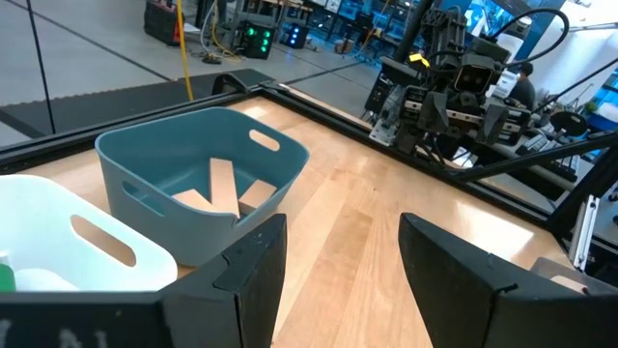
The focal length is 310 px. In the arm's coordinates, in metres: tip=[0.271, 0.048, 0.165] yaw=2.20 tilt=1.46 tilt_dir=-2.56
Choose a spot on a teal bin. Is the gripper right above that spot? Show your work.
Teal bin: pixel (155, 154)
Spot straight below the gripper: below the image
Offset right in the image ~ -0.147 m
Offset up in the image ~ 0.227 m
Image right, in the arm's axes = (cos(yaw), sin(yaw)) = (cos(2.20), sin(2.20)) = (-0.589, 0.808)
Image up, in the arm's axes = (-sin(yaw), cos(yaw)) = (-0.808, -0.589)
Move = offset right * image right + offset up * image up = -0.147 * (-0.589, 0.808) + 0.227 * (-0.808, -0.589) = (-0.097, -0.252) m
Target = tip + move = (0.271, 0.048) + (-0.097, -0.252) = (0.174, -0.204) m
Distance to move = sqrt((-0.097)**2 + (-0.252)**2) = 0.270 m
Lined up (within 0.02 m)? 0.270 >= 0.02, so no
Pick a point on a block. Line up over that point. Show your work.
Block: pixel (224, 198)
Spot straight below the gripper: below the image
Offset right in the image ~ -0.063 m
Offset up in the image ~ 0.218 m
Image right, in the arm's axes = (cos(yaw), sin(yaw)) = (cos(2.20), sin(2.20)) = (-0.589, 0.808)
Image up, in the arm's axes = (-sin(yaw), cos(yaw)) = (-0.808, -0.589)
Move = offset right * image right + offset up * image up = -0.063 * (-0.589, 0.808) + 0.218 * (-0.808, -0.589) = (-0.139, -0.179) m
Target = tip + move = (0.271, 0.048) + (-0.139, -0.179) = (0.132, -0.131) m
Distance to move = sqrt((-0.139)**2 + (-0.179)**2) = 0.227 m
Lined up before moving (within 0.02 m)? 0.227 >= 0.02, so no
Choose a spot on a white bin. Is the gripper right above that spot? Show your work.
White bin: pixel (43, 245)
Spot straight below the gripper: below the image
Offset right in the image ~ -0.166 m
Offset up in the image ~ 0.090 m
Image right, in the arm's axes = (cos(yaw), sin(yaw)) = (cos(2.20), sin(2.20)) = (-0.589, 0.808)
Image up, in the arm's axes = (-sin(yaw), cos(yaw)) = (-0.808, -0.589)
Move = offset right * image right + offset up * image up = -0.166 * (-0.589, 0.808) + 0.090 * (-0.808, -0.589) = (0.025, -0.187) m
Target = tip + move = (0.271, 0.048) + (0.025, -0.187) = (0.296, -0.139) m
Distance to move = sqrt(0.025**2 + (-0.187)**2) = 0.189 m
Lined up (within 0.02 m)? 0.189 >= 0.02, so no
